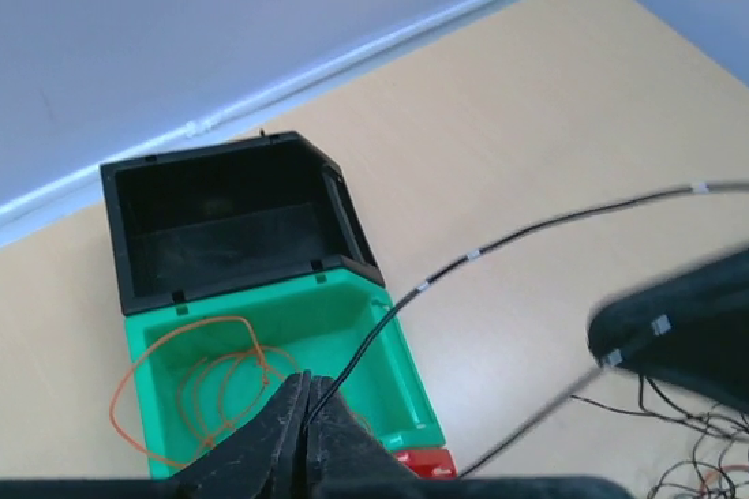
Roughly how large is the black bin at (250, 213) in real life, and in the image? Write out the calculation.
Physical span: about 18.0 cm
Opposite edges: (112, 236), (352, 206)
Apparent span = sqrt((352 - 112)^2 + (236 - 206)^2) = 242 px
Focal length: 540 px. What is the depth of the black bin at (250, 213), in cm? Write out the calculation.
Distance from the camera = focal length * physical span / apparent span = 540 * 18.0 / 242 = 40.2 cm
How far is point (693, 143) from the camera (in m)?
0.529
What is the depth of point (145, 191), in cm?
38.1
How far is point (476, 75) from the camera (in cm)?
54.0
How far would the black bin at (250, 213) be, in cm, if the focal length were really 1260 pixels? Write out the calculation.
Distance from the camera = focal length * physical span / apparent span = 1260 * 18.0 / 242 = 93.7 cm
